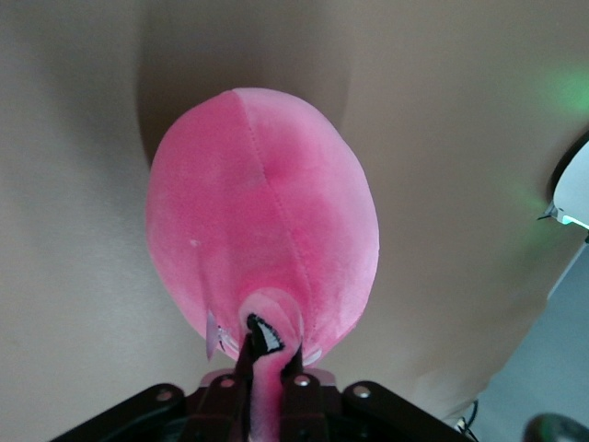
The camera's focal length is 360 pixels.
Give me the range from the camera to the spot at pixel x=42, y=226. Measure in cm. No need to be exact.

25cm

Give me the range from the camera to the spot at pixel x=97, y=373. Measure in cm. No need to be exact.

35cm

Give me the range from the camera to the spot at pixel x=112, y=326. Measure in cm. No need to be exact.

33cm

